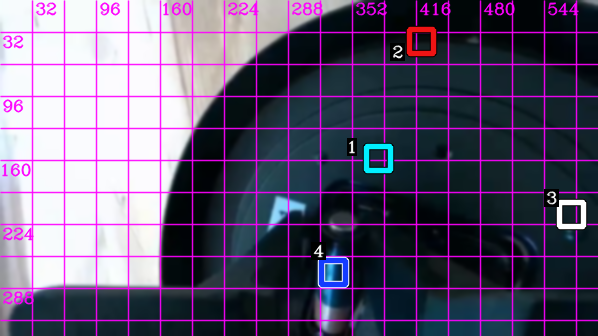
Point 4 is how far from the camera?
0.092 meters.

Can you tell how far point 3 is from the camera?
0.087 meters.

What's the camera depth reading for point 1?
0.103 meters.

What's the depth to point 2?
0.103 meters.

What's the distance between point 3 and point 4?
0.071 meters.

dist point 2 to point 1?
0.043 meters.

